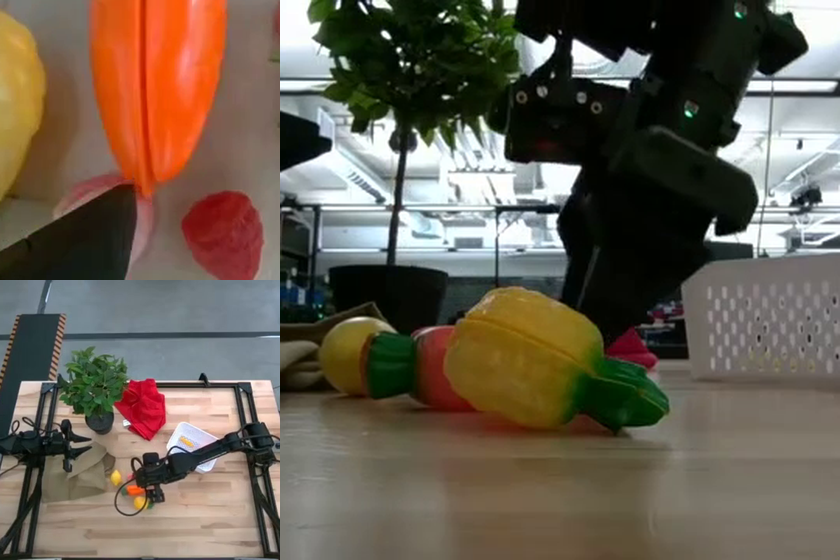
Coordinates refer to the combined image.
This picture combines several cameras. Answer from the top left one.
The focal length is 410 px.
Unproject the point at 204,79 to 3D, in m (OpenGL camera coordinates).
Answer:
(0.016, 0.015, -0.102)

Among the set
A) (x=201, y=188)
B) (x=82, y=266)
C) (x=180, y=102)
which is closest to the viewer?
(x=82, y=266)

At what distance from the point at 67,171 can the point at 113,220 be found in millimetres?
47

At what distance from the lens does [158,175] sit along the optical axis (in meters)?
0.103

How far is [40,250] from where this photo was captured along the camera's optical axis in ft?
0.246

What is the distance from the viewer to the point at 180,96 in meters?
0.099

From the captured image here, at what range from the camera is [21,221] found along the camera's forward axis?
0.446 ft

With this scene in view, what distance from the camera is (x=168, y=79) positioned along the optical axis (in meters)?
0.097

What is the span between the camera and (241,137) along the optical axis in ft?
0.427

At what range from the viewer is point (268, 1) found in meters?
0.132

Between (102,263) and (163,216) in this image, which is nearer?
(102,263)

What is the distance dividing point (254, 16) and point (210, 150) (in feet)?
0.155

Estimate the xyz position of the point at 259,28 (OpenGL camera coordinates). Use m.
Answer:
(0.040, 0.038, -0.132)

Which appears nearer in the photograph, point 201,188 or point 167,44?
point 167,44

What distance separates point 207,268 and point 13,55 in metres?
0.077

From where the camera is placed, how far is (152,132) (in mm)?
98

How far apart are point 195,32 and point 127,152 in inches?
1.32
